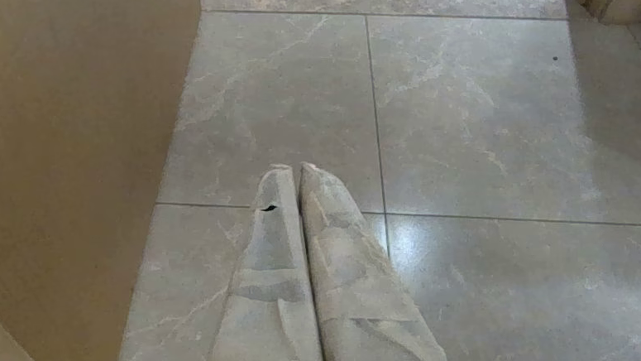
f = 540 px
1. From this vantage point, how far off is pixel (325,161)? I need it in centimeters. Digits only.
101.5
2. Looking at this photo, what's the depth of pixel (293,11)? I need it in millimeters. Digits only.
1351
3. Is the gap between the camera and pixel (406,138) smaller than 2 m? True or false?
true
